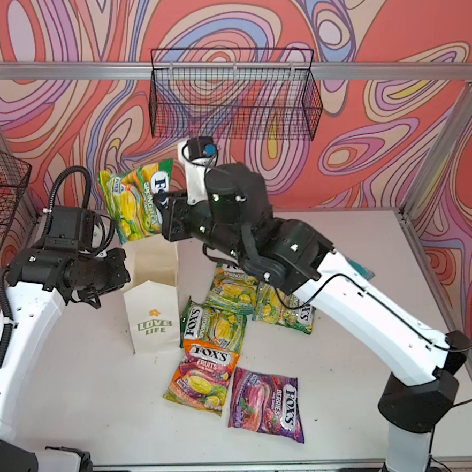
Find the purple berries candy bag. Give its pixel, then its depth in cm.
(264, 403), 82.7 cm
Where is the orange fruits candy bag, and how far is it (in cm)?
(202, 378), 85.9 cm
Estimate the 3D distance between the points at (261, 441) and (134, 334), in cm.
34.6
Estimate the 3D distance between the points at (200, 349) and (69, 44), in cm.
75.8
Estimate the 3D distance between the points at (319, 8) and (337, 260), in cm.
66.3
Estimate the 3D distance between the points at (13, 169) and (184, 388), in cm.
61.7
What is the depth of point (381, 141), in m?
1.11
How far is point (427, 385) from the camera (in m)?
0.45
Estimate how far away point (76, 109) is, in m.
1.02
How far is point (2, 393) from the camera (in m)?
0.42
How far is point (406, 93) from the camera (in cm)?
99.4
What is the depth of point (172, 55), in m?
0.92
